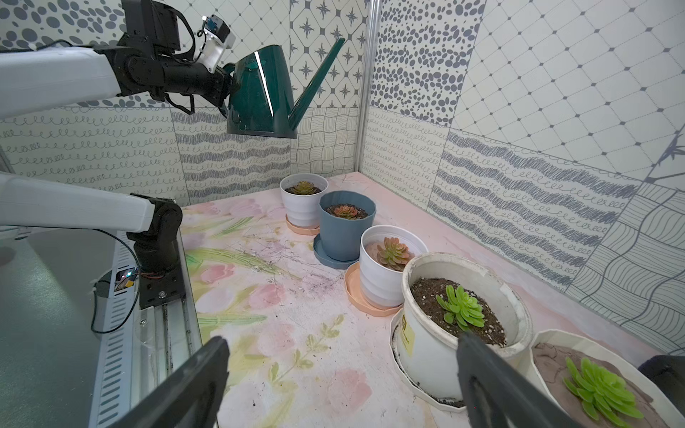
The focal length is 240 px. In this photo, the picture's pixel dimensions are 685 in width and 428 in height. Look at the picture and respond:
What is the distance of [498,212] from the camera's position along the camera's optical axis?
0.673m

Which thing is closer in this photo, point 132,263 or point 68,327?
point 68,327

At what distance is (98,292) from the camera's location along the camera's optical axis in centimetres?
45.3

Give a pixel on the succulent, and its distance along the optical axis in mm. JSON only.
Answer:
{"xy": [600, 389], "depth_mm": 261}

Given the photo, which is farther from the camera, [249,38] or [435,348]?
[249,38]

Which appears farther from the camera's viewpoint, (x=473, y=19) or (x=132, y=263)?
(x=473, y=19)

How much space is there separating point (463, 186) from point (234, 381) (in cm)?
72.9

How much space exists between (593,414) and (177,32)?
755 mm

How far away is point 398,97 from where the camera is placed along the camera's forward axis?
2.858ft

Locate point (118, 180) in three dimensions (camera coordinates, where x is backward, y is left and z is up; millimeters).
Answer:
(-655, 604, 73)

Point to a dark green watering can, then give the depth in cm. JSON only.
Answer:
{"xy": [259, 96], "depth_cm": 46.5}

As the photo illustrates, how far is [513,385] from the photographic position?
66 millimetres

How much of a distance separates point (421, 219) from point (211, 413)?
78.2 cm

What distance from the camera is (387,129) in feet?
3.105

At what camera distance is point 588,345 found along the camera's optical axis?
0.314 m

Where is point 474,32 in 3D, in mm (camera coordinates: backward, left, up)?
(-633, -358, 435)

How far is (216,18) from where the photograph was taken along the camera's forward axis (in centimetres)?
47.1

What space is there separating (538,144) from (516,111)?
92mm

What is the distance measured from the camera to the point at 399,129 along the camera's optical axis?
35.47 inches
